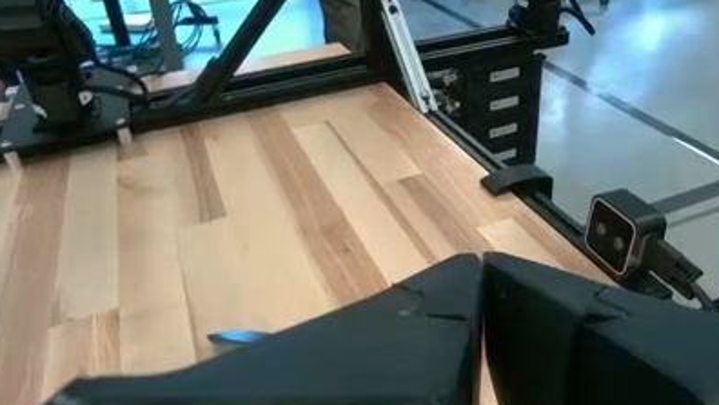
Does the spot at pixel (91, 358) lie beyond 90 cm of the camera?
no

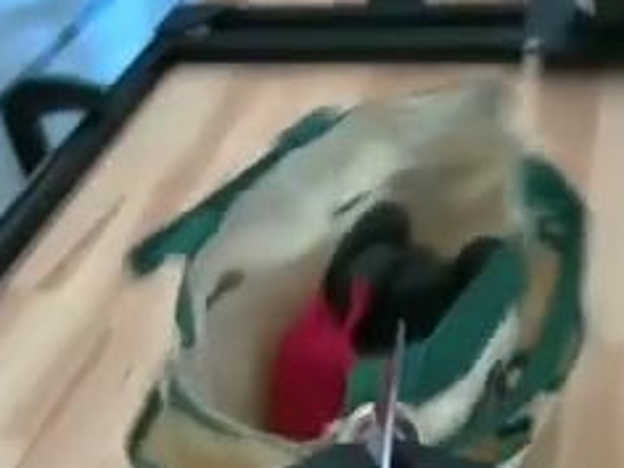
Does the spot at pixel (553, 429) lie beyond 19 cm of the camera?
yes

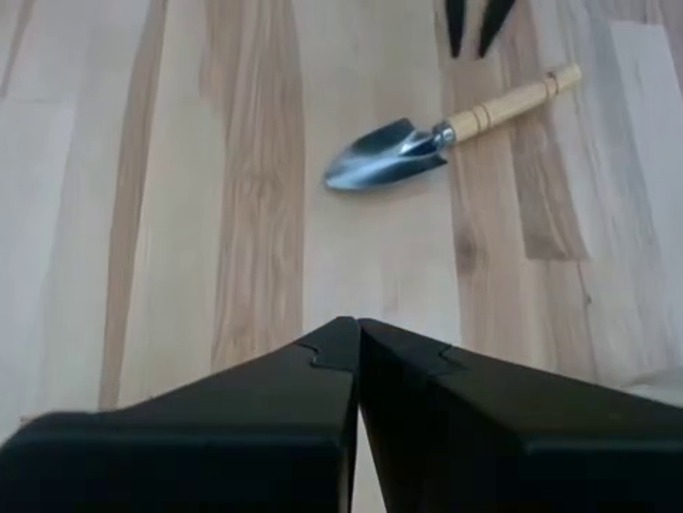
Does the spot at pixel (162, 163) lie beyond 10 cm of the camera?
yes

